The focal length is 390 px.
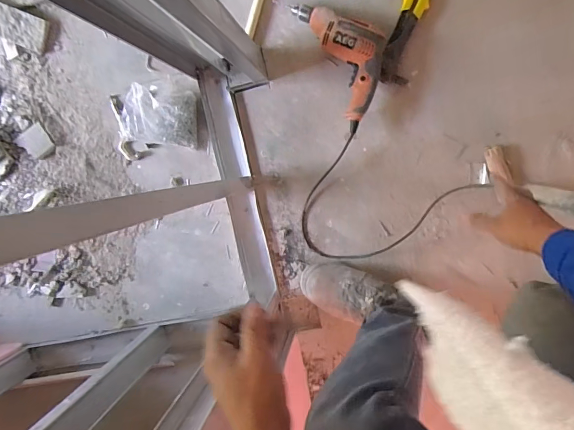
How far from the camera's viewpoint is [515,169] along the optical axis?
83.4 cm

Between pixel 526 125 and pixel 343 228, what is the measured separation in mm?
449

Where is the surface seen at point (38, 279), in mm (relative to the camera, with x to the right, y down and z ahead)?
(-663, 173, 1031)

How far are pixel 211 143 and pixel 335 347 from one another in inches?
23.08

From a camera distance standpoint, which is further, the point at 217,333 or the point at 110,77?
the point at 110,77

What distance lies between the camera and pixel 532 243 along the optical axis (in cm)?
50.2

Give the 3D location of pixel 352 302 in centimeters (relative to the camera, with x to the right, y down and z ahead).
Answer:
(14.3, 19.3, 84.8)

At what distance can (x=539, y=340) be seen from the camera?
0.508m

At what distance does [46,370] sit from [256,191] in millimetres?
790

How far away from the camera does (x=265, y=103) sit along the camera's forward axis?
90.9 centimetres

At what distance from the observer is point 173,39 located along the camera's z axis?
2.254 ft

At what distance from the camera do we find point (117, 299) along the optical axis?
1025mm

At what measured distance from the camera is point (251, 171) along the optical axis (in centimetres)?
92.3

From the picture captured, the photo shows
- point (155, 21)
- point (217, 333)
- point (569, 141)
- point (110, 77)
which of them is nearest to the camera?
point (217, 333)

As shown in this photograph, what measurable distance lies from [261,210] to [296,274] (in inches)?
7.06

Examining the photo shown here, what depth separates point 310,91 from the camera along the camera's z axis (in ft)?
2.900

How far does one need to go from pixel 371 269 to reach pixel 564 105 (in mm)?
533

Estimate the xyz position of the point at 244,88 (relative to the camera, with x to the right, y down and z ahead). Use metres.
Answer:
(-0.100, -0.299, 0.912)

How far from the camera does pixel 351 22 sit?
79.5cm

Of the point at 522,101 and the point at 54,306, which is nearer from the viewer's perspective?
the point at 522,101

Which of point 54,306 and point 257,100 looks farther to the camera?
point 54,306

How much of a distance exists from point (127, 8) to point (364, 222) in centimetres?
63.0

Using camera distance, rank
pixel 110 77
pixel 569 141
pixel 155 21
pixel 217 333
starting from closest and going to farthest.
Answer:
pixel 217 333
pixel 155 21
pixel 569 141
pixel 110 77
